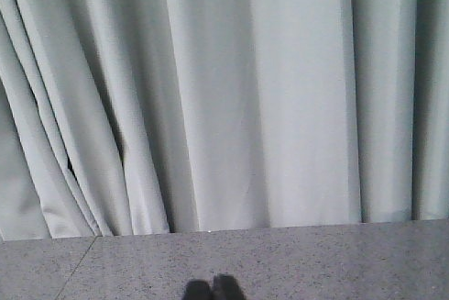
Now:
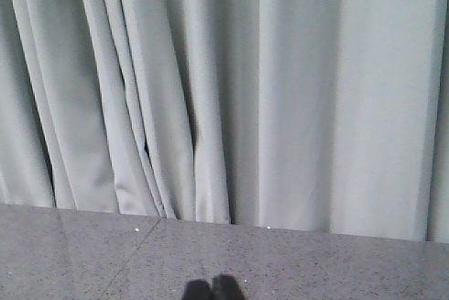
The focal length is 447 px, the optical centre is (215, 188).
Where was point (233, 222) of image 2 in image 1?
[172, 231]
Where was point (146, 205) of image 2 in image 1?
[78, 225]
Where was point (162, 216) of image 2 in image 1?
[97, 235]
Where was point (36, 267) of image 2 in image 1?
out of view
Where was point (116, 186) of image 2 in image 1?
[44, 210]
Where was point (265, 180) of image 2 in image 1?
[198, 184]
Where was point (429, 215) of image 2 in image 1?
[361, 197]
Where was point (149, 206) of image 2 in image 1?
[82, 226]
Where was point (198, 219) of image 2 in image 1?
[136, 233]
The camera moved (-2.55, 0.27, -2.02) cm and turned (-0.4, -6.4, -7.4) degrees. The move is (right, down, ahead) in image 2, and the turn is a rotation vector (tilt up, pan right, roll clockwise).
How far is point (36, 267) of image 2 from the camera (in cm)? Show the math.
Same point in image 1: out of view, so can't triangulate
Depth ≈ 64.8 cm
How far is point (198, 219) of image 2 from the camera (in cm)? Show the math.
Same point in image 1: (136, 233)
Lens distortion: small
With the camera's turn undone = (136, 233) rotated by (0.4, 6.4, 7.4) degrees = (182, 222)
Disparity in x = 182 - 198 = -16 px
Pixels from centre = 182 - 215 = -33 px
Depth = (focal length · move right - pixels from centre · move ahead) / disparity = (447 · (-2.55) - (-33) · (-2.02)) / (-16) = (-1139.85 - 66.66) / (-16) = -1206.51 / (-16) = 75.4 cm
